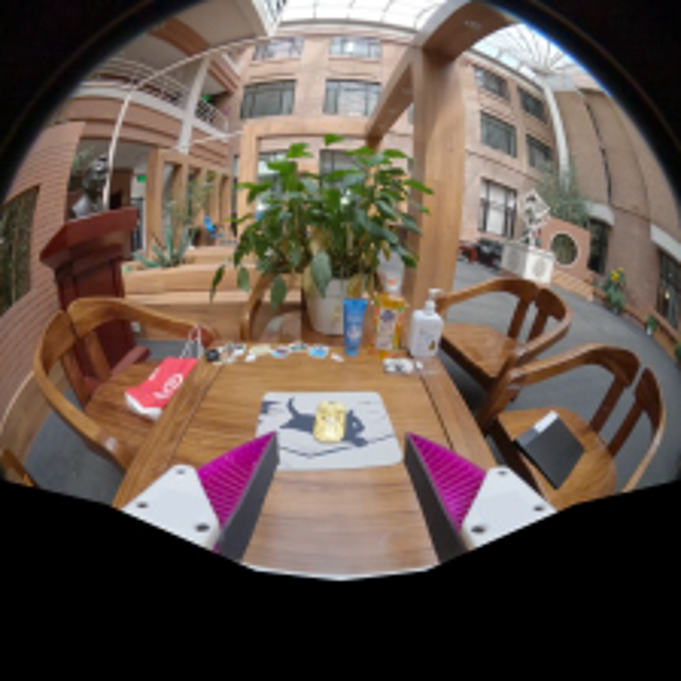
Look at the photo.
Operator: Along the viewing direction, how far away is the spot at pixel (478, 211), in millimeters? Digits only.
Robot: 6988
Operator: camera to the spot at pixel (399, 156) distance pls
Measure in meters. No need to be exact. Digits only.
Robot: 0.84
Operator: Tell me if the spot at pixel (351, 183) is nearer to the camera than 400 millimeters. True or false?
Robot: false
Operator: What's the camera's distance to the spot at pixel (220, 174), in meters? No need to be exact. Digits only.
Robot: 6.17
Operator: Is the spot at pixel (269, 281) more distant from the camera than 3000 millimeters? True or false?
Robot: false
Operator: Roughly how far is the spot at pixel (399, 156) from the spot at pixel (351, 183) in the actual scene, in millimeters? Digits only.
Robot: 235
